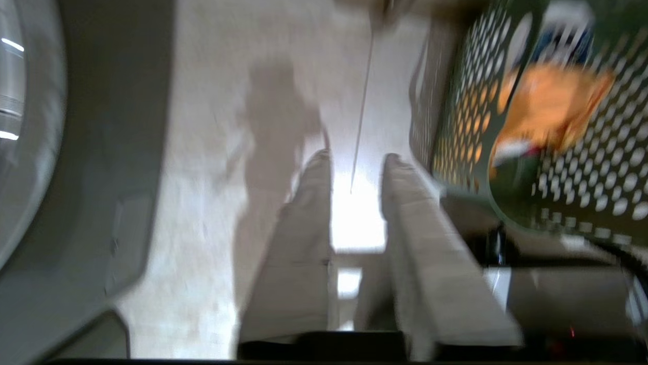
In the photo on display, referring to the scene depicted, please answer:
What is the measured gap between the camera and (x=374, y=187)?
2.318ft

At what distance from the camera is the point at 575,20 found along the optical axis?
0.540 meters

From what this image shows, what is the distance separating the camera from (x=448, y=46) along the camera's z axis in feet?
2.325

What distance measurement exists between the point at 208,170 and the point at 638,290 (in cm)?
74.3

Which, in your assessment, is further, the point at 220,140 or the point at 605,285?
the point at 220,140

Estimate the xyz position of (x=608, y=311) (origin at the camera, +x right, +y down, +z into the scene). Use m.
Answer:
(0.411, 0.187, 0.474)

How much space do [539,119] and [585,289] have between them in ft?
0.885

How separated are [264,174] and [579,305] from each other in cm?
57.6

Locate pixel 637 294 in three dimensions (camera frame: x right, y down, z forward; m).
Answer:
(0.447, 0.159, 0.467)

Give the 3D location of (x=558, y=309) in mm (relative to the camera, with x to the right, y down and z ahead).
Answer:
(338, 182, 473)

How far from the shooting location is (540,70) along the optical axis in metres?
0.541

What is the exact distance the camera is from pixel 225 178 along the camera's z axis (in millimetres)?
697

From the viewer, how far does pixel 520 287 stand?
0.468 m

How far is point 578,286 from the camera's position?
470mm

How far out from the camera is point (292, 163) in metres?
0.700

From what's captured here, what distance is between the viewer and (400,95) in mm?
712

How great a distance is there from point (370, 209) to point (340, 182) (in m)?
0.085

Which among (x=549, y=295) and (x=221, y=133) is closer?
(x=549, y=295)

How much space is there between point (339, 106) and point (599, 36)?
1.496 ft

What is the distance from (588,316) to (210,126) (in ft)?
2.372
